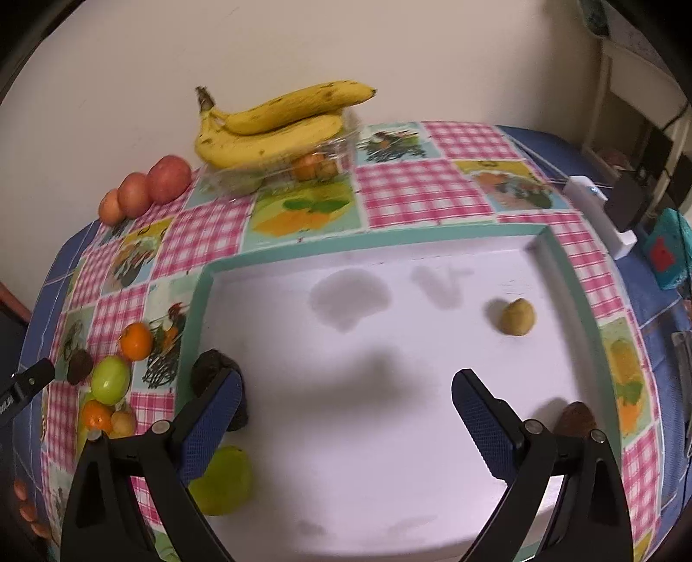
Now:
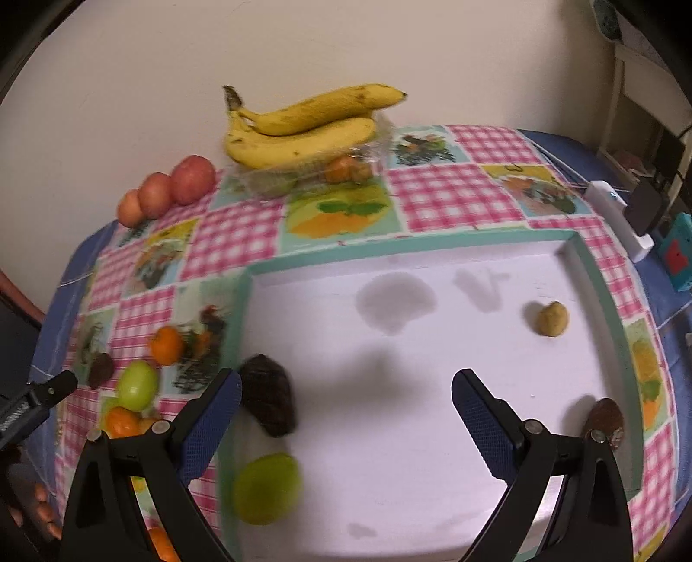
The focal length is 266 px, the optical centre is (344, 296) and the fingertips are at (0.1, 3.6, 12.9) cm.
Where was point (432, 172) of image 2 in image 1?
[400, 168]
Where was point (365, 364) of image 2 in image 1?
[315, 361]
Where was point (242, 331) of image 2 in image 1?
[202, 327]
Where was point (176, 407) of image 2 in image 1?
[146, 401]
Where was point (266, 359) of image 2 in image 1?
[219, 355]
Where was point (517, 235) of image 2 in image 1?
[484, 230]
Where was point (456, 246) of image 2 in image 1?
[418, 241]
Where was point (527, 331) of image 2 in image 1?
[489, 329]
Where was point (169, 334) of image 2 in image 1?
[139, 331]
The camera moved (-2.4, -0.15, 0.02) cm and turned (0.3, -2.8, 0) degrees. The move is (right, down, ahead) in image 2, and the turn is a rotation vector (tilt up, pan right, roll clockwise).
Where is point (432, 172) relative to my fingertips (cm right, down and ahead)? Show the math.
In image 1: (400, 168)
Lens distortion: too large to triangulate
Estimated depth ≈ 27.5 cm
Right of the camera ≈ 10.3 cm
Down from the camera ≈ -14.6 cm
From the fingertips = (right, down, depth) - fingertips = (10.3, -14.6, 27.5) - (0.1, 3.6, 12.9) = (10.2, -18.2, 14.6) cm
Between the fingers? no
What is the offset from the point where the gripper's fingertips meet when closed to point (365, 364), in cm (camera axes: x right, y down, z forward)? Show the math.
In image 1: (315, 361)
Lens distortion: small
Corrected for the turn = (315, 361) rotated by (-0.3, 2.8, 0) degrees = (328, 362)
Parallax in x = 328 - 365 = -37 px
Pixels from centre = 328 - 344 = -16 px
Depth = (focal length × move right - pixels from centre × move ahead) / parallax = (266 × (-2.4) - (-16) × 0.02) / (-37) = (-638.4 - (-0.32)) / (-37) = -638.08 / (-37) = 17.2 cm
Right of the camera = (x - centre x) × depth / focal length = (365 - 344) × 17.2 / 266 = 1.4 cm
Down from the camera = (y - centre y) × depth / focal length = (364 - 296) × 17.2 / 266 = 4.4 cm
From the fingertips = (right, down, depth) - fingertips = (1.4, 4.4, 17.2) - (0.1, 3.6, 12.9) = (1.3, 0.8, 4.3) cm
Between the fingers? no
